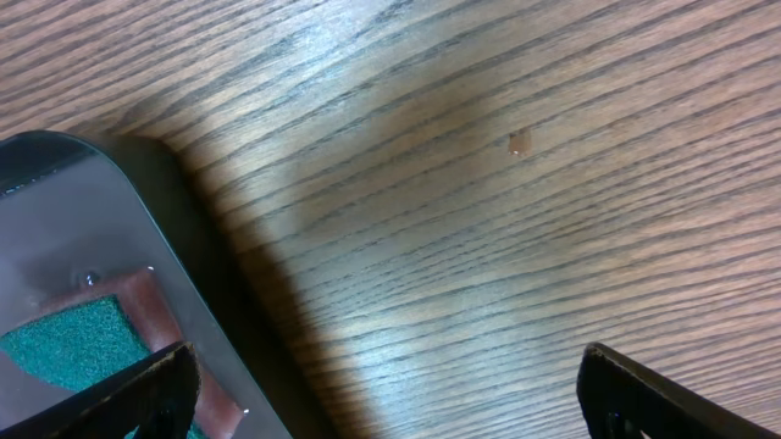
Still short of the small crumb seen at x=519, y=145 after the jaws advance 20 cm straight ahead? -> No.
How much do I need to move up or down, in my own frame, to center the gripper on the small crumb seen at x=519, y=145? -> 3.2 cm up.
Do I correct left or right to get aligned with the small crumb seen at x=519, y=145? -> Right.
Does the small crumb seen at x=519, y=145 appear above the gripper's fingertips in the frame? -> Yes.
